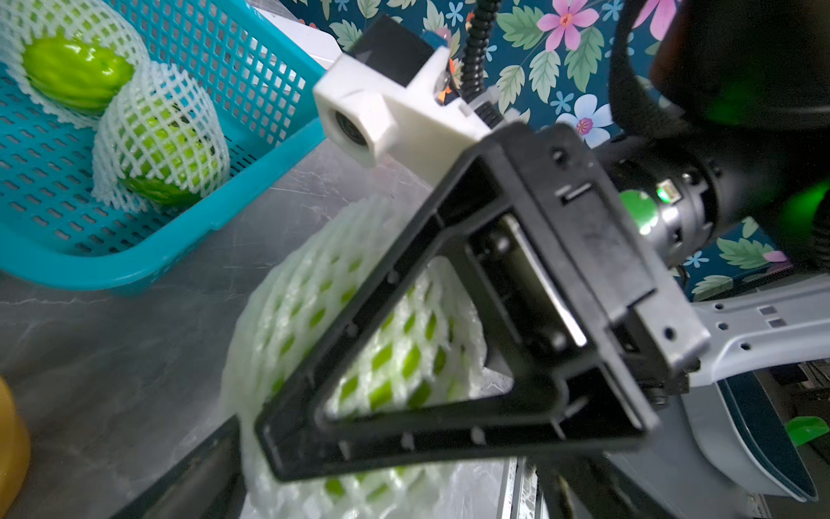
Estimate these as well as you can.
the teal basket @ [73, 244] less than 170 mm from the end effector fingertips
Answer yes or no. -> No.
